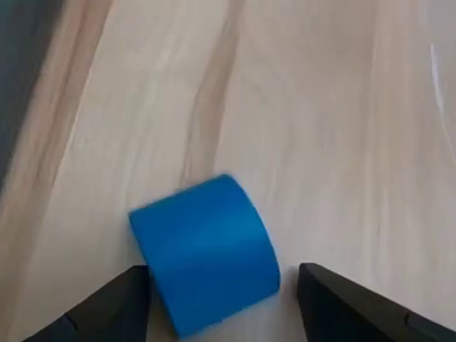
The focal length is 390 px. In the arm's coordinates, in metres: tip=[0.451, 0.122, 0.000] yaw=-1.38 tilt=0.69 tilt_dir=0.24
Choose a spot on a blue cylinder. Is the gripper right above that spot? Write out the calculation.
Blue cylinder: at (205, 253)
Where the gripper would land: (224, 280)
Gap right in the picture ≈ -0.005 m
Gap up in the picture ≈ 0.004 m
Picture right, in the arm's axes = (cos(yaw), sin(yaw)) = (cos(-1.38), sin(-1.38)) = (0.190, -0.982)
Picture up, in the arm's axes = (-sin(yaw), cos(yaw)) = (0.982, 0.190)
Move = gap right × picture right + gap up × picture up = -0.005 × (0.190, -0.982) + 0.004 × (0.982, 0.190) = (0.003, 0.006) m
New position = tip + move = (0.451, 0.122) + (0.003, 0.006) = (0.454, 0.128) m
Distance to move = √(0.003² + 0.006²) = 0.007 m
Lined up (within 0.02 m)? 0.007 < 0.02, so yes
